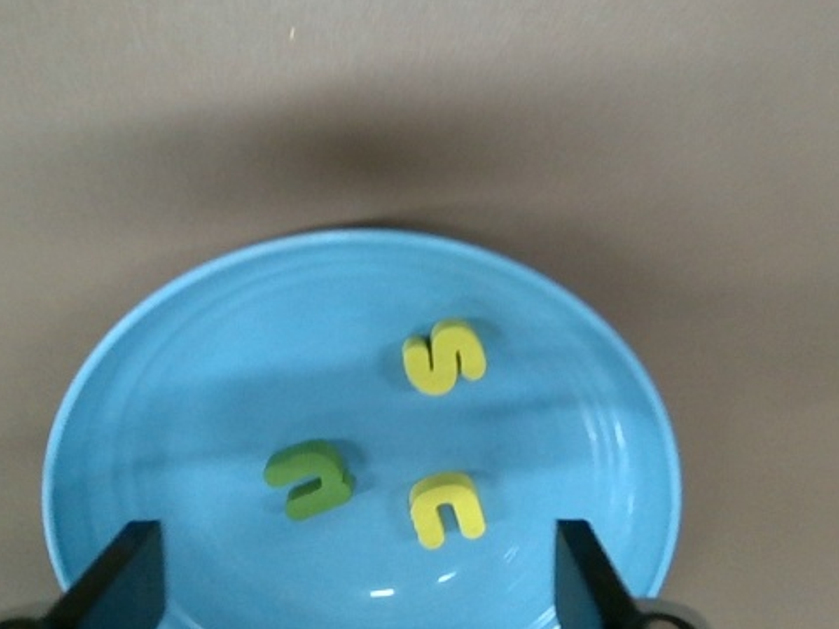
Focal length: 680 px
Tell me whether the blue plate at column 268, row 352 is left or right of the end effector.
Left.
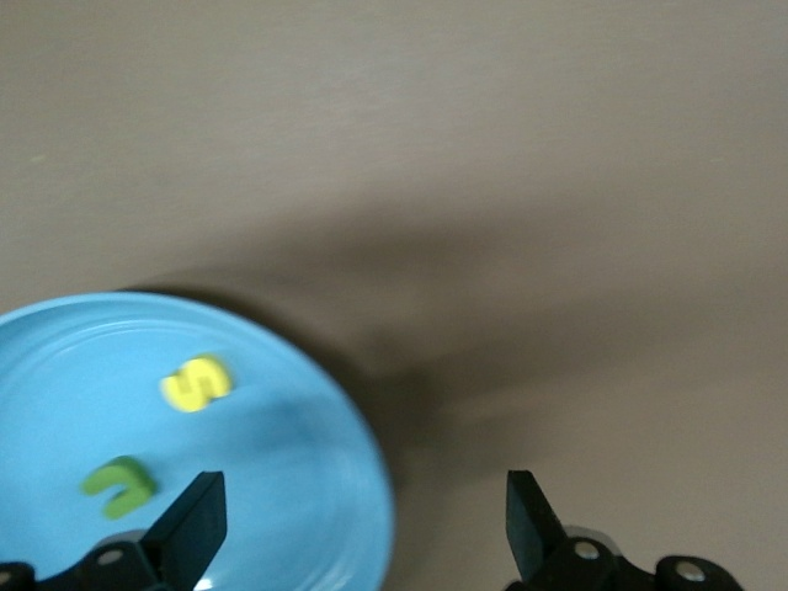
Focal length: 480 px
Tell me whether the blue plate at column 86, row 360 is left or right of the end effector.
Left.
